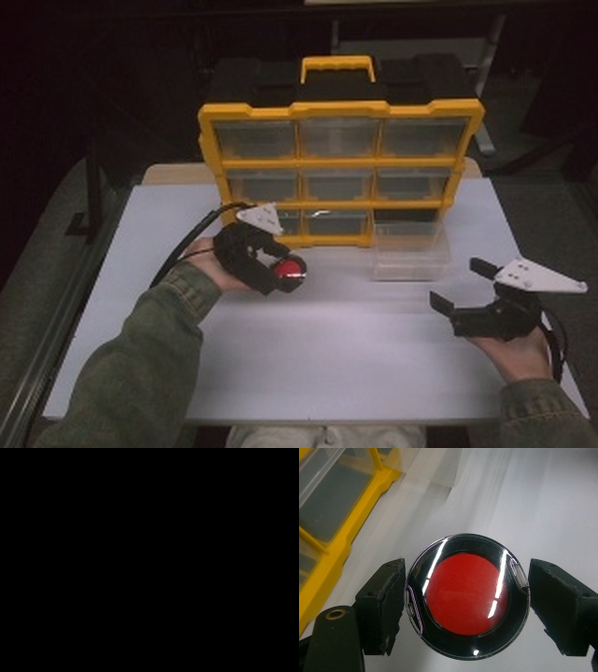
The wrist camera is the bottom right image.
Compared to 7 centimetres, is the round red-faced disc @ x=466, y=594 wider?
no
